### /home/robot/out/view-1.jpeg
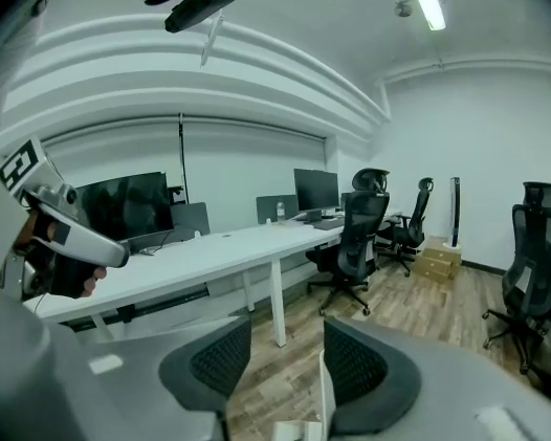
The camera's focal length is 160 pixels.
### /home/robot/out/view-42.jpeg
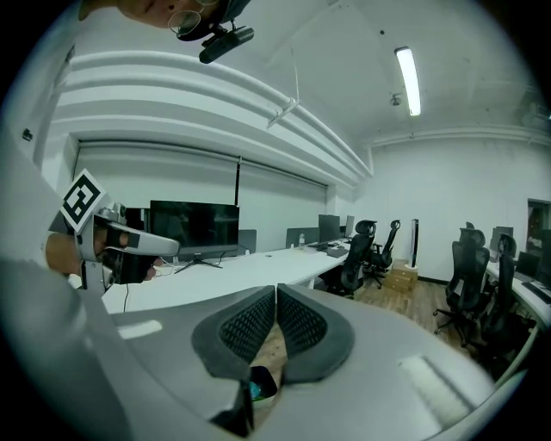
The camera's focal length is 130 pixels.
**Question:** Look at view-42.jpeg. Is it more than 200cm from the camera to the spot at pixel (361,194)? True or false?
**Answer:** true

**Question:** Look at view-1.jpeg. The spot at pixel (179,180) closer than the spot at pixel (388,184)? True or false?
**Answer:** true

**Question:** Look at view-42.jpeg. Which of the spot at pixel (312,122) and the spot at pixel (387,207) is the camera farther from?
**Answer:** the spot at pixel (387,207)

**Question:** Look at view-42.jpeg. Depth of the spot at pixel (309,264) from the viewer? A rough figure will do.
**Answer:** 107cm

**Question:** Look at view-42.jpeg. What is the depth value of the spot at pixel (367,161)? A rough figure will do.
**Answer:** 227cm

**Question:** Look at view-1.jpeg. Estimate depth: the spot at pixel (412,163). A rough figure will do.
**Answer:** 189cm

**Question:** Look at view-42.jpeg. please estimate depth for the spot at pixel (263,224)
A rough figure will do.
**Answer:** 162cm

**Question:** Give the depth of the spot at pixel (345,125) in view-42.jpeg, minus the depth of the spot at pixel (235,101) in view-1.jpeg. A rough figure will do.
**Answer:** 96cm

